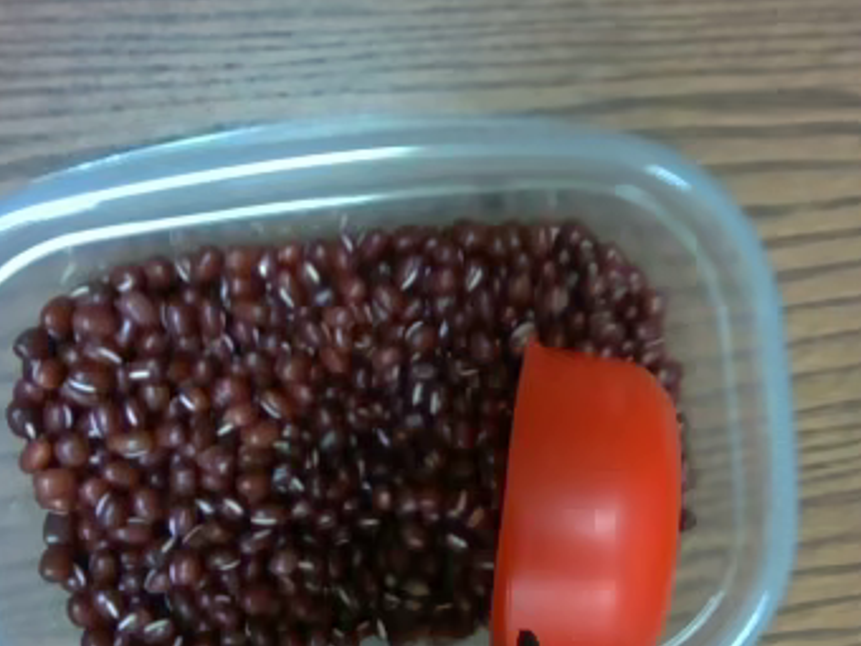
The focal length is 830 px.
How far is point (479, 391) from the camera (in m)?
0.173
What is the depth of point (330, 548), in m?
0.169
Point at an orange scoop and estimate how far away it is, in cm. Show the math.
Position in the image: (593, 459)
Endpoints: (505, 506), (676, 527)
Span in pixels = √((676 - 505)² + (527 - 506)²) = 172 px
True span ≈ 2.9 cm
Depth = focal length × true span / span in pixels = 830 × 2.9 / 172 = 14.0 cm
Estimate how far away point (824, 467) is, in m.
0.244
